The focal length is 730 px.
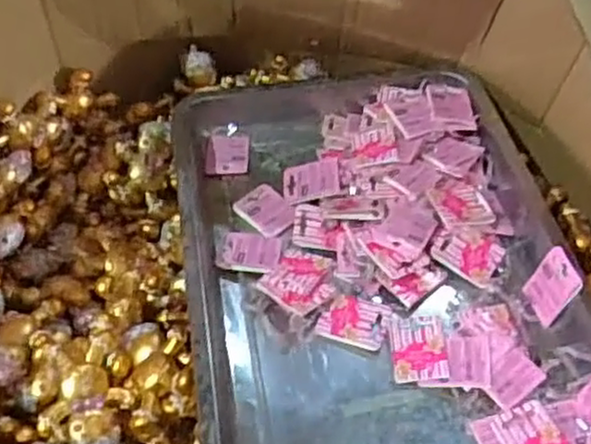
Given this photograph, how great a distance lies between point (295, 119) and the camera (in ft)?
2.690

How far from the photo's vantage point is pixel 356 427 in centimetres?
58.0

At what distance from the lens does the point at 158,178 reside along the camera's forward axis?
0.821 metres

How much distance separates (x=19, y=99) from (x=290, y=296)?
39.4cm

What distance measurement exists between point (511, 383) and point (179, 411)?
27.3 centimetres

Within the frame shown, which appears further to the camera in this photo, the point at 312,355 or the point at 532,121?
the point at 532,121

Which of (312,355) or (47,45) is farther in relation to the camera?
(47,45)

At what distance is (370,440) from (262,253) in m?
0.202

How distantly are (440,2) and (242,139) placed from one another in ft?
0.820

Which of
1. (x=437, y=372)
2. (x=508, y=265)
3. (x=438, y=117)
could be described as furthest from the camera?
(x=438, y=117)

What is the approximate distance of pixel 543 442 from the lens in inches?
22.28

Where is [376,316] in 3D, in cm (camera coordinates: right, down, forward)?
(7.1, 8.4, 64.4)

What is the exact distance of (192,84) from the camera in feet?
2.857

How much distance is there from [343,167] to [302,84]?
13.3 centimetres

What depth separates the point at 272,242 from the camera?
697 mm

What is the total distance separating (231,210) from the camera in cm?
73.3

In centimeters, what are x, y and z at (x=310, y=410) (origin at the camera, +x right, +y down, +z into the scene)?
(1.2, 15.2, 58.7)

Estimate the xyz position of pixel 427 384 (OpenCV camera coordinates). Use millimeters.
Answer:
(108, 134, 603)

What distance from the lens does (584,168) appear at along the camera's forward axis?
2.585ft

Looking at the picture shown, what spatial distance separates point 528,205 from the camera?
0.692 meters

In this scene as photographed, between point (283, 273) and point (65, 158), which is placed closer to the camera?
point (283, 273)

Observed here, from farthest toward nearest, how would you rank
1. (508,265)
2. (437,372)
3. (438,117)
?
1. (438,117)
2. (508,265)
3. (437,372)

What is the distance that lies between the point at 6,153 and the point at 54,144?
0.204 ft
